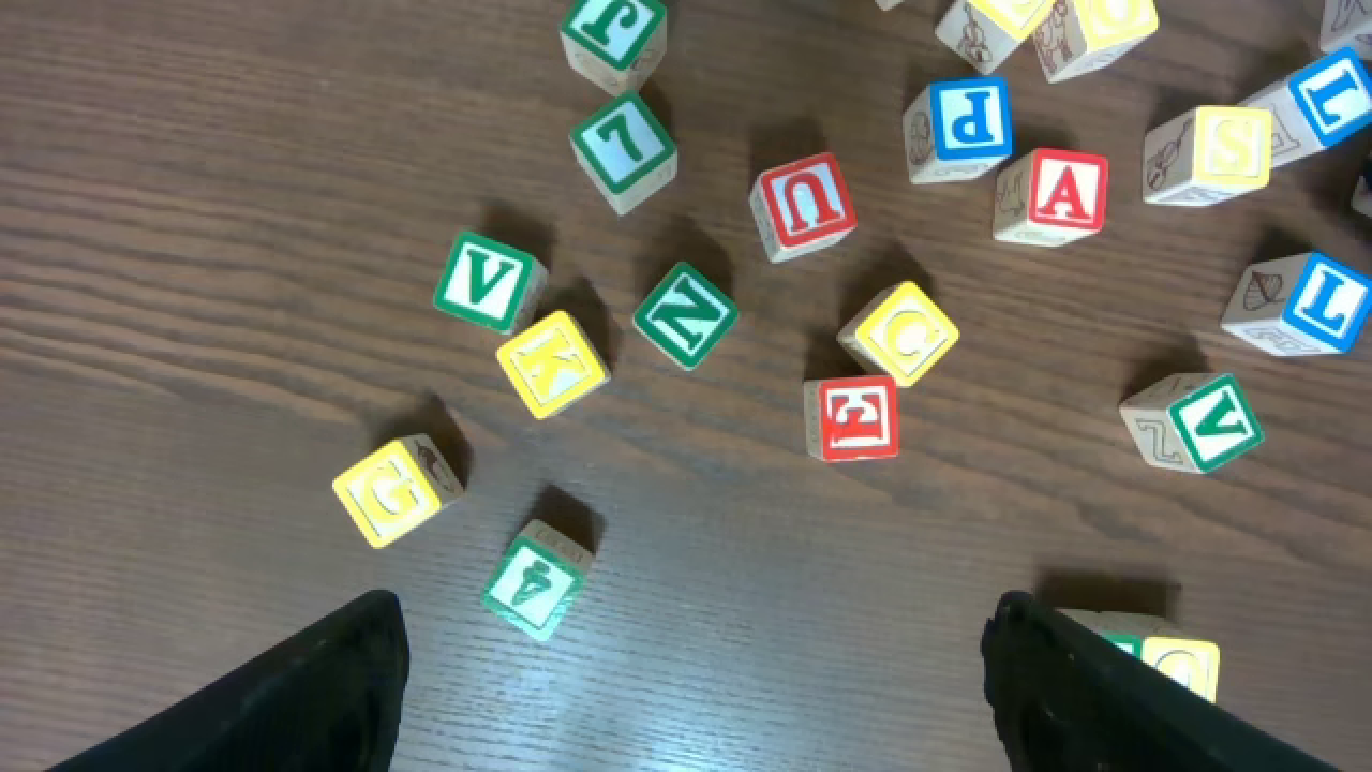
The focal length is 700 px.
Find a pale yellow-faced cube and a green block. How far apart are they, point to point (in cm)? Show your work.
Pale yellow-faced cube: pixel (549, 361), depth ~ 25.4 cm
Green block: pixel (689, 312), depth ~ 25.6 cm
Offset in the image plane ~ 5.4 cm
Depth offset = 25.6 - 25.4 = 0.2 cm
Distance = sqrt(offset in the image plane**2 + depth offset**2) = sqrt(5.4**2 + 0.2**2) = 5.4 cm
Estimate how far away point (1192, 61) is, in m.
0.294
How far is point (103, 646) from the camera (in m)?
0.278
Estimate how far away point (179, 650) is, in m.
0.279
